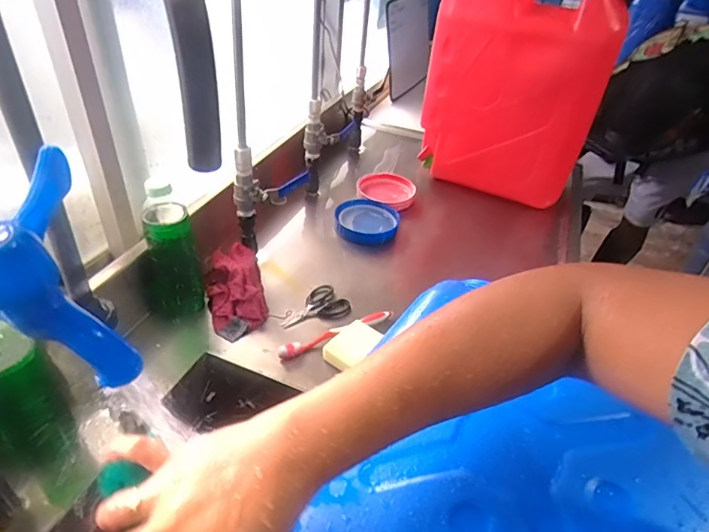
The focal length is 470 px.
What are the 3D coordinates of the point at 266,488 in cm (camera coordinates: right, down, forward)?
(-5.1, 12.8, 27.2)

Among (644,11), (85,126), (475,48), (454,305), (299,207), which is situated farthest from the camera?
(644,11)

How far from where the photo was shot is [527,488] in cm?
34.2

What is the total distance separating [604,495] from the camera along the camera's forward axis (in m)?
0.34

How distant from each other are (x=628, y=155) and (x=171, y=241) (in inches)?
50.74

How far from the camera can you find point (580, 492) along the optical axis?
0.34 metres

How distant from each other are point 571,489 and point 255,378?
15.67 inches

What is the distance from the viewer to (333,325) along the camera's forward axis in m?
0.71

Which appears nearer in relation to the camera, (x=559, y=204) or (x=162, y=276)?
(x=162, y=276)

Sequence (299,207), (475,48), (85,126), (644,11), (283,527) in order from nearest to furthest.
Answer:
(283,527), (85,126), (475,48), (299,207), (644,11)

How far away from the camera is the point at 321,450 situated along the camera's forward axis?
0.27m

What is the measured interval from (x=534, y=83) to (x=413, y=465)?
732mm

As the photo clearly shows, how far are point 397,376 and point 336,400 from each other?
0.131ft

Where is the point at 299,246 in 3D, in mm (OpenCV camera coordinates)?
(-99, -36, 846)

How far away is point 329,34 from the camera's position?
1.09 meters

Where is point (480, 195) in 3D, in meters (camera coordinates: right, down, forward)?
(0.269, -0.150, 1.024)

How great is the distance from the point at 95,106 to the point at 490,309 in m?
0.58

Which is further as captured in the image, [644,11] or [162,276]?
[644,11]

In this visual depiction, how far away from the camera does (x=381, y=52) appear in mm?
1461

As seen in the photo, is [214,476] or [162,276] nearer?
[214,476]

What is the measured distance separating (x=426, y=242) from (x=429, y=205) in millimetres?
96

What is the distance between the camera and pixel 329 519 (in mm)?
338

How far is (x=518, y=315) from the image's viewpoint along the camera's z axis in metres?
0.30
